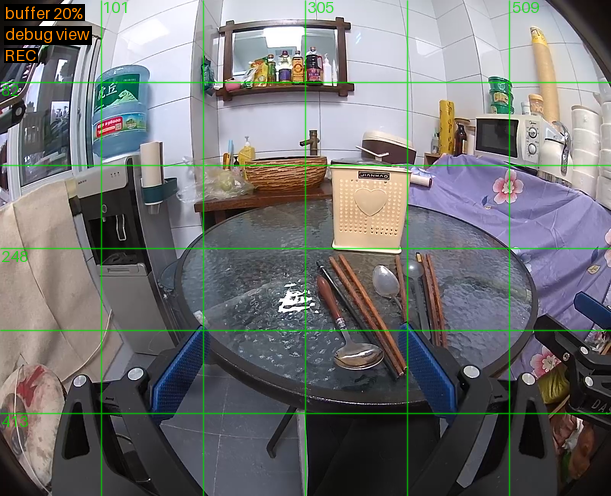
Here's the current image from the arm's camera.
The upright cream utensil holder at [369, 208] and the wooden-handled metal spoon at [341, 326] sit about 22.7 centimetres from each other.
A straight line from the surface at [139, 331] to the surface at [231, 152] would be 107.0 centimetres long.
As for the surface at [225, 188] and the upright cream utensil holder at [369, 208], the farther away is the surface at [225, 188].
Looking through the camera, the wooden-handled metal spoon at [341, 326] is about 24.6 centimetres away.
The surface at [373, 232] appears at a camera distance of 41.2 centimetres.
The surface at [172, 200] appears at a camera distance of 92.4 centimetres.
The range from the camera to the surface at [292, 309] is 29.0 centimetres.
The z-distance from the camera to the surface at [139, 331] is 88.0 centimetres.
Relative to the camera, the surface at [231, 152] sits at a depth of 119.0 centimetres.
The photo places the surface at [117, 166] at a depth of 57.4 centimetres.
